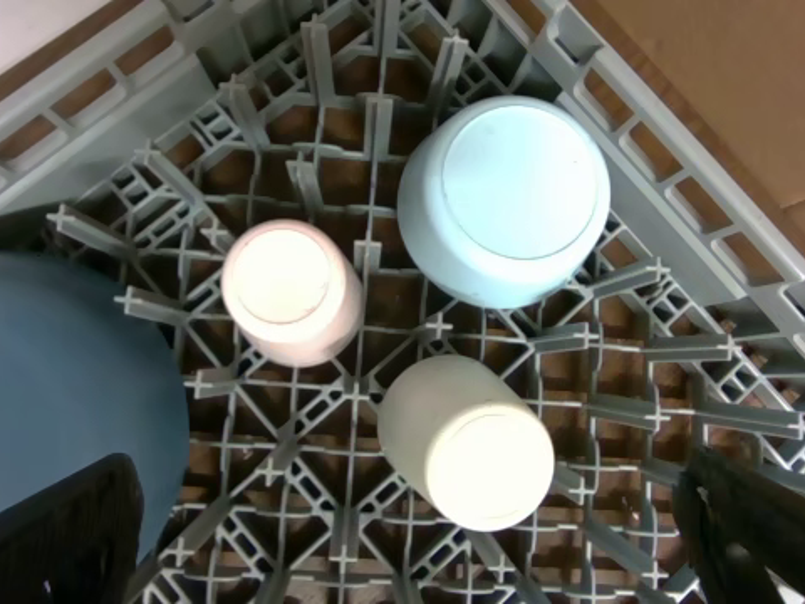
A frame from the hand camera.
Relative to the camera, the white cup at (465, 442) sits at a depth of 0.227 m.
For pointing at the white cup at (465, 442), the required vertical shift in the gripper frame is down.
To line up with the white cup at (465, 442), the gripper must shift right.
